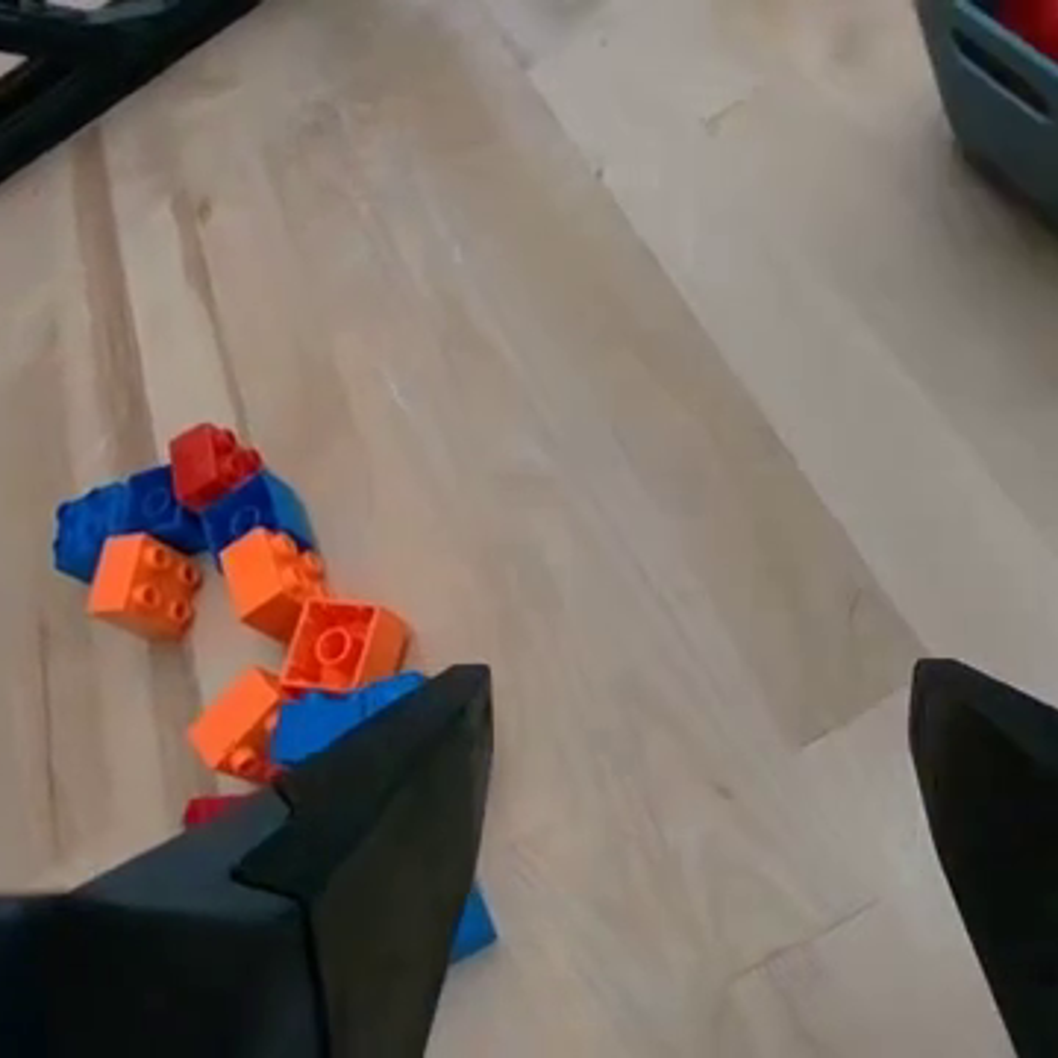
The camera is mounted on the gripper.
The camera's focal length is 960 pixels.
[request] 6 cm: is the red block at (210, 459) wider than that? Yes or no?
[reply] No
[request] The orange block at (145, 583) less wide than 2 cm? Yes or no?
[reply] No
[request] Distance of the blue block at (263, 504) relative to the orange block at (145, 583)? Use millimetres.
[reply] Approx. 53 mm
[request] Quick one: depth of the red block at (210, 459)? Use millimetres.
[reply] Approx. 371 mm
